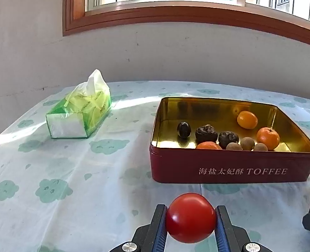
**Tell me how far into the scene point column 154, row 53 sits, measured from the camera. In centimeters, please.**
74.2

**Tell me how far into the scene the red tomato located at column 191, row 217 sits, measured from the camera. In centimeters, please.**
9.6

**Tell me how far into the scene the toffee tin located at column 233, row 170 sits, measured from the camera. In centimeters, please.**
21.5

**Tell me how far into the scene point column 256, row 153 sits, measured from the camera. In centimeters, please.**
20.1

